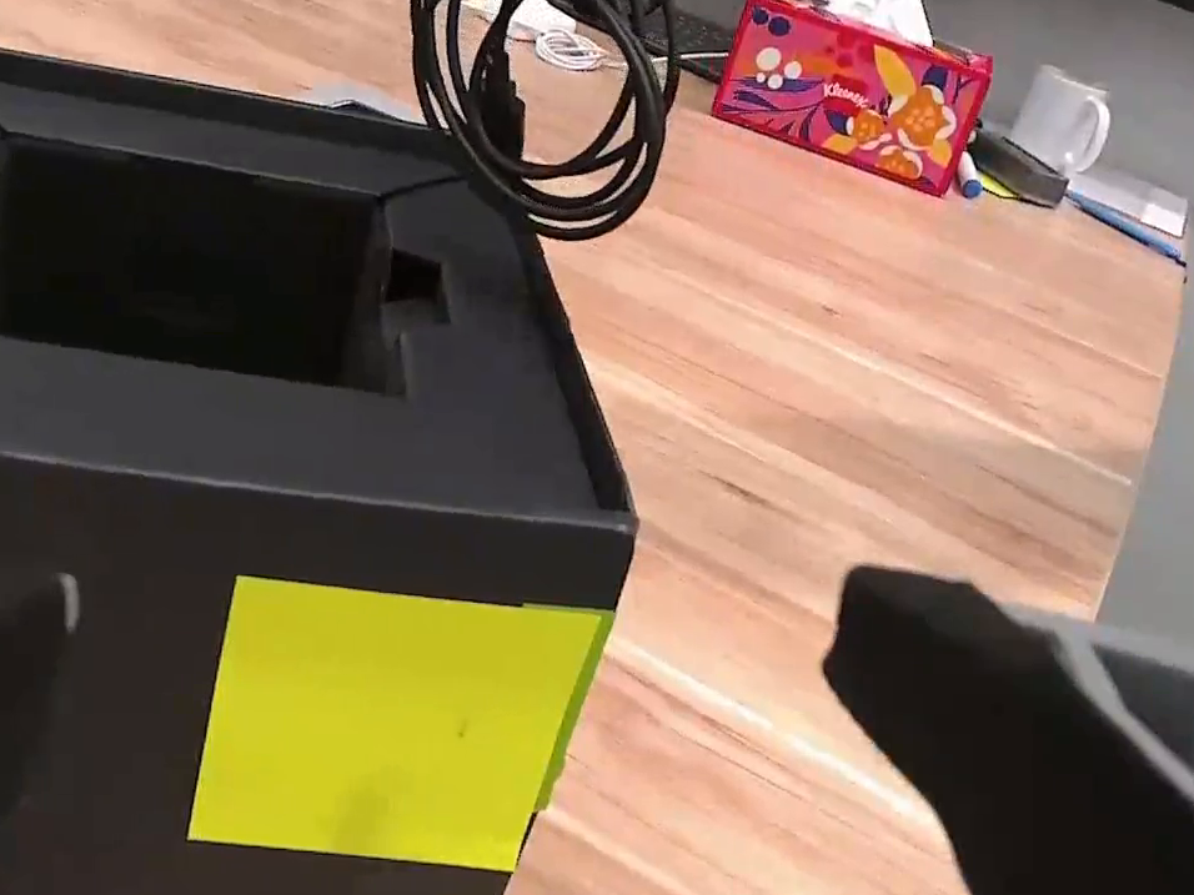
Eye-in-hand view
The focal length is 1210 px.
Q: If you set aside whichever of the white mug and the yellow sticky note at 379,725 is farther from the camera, is the yellow sticky note what remains?
A: yes
Q: Zoomed in at the top of this image and scrolling down, which of the white mug or the yellow sticky note comes into view first?
A: the white mug
Q: Would the yellow sticky note need a longer hook than the white mug to pull it in to the camera?
A: no
Q: With x set to the yellow sticky note's center column, would img[:, x:] contain the white mug's center?
A: yes
Q: Compared with panning left, does panning the camera right carry less or more chance of the red floral tissue box at 844,89 blocking the middle of the view?
A: more
Q: Reading the image from its top edge downward, does the white mug come after the yellow sticky note?
A: no
